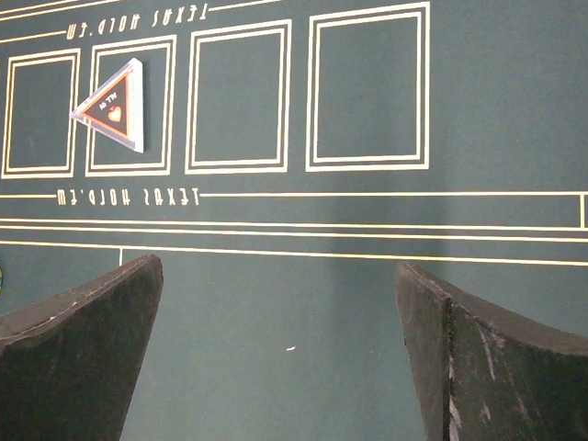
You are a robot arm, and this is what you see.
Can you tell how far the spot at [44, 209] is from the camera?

325mm

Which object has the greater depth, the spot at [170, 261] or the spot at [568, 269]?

the spot at [170, 261]

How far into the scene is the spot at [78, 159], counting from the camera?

318mm

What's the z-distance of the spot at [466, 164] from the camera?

238mm

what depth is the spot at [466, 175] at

238mm

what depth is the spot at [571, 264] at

221mm

